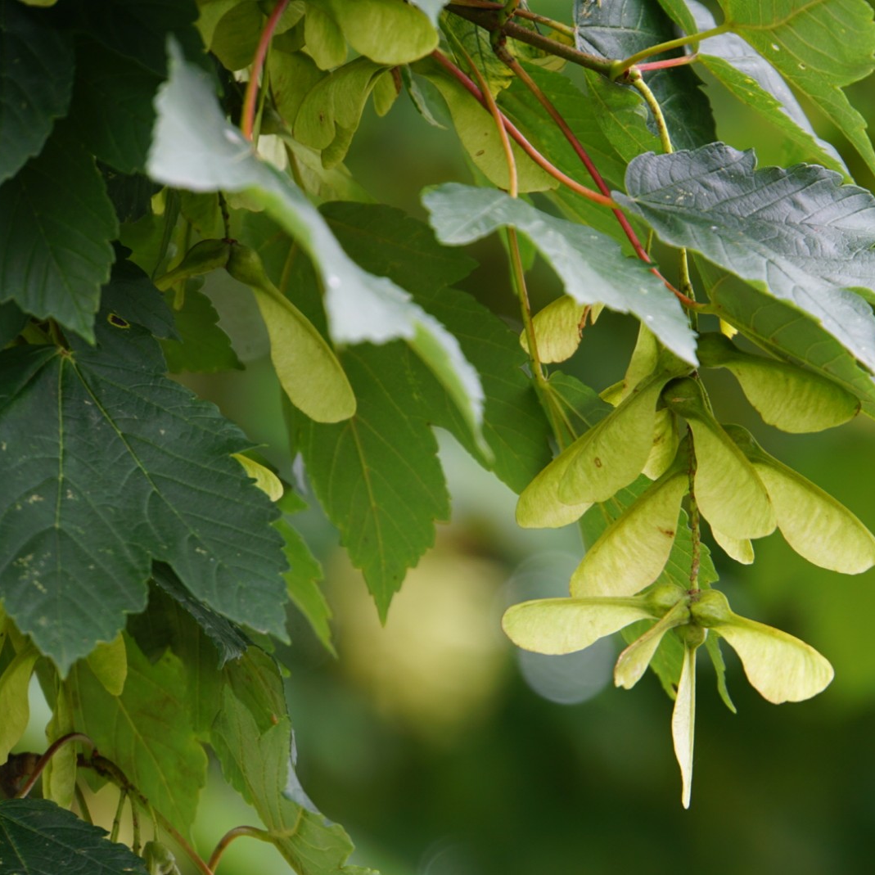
If you measured straight from the winged maple seed at column 692, row 628 to the cluster of maple seeds at column 710, row 493 with a ruler, what would you get? (Unit: inches) Round it. 1
If I'm looking through this camera, how far away is the maple seed pod at column 295, row 345? (Unit: inches) Round it. 14
Planning a pinch grasp: is the cluster of maple seeds at column 710, row 493 narrower than the 4.3 inches finger gap? Write 1 for yes and 0 for no. 1
